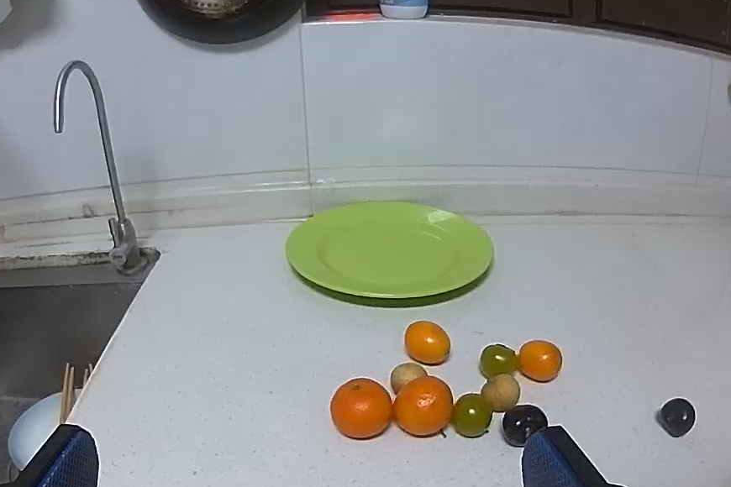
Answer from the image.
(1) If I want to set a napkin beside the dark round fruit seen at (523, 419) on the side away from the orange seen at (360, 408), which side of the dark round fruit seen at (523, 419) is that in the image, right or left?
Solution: right
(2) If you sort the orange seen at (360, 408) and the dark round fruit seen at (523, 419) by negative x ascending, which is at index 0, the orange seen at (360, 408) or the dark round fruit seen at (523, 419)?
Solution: the dark round fruit
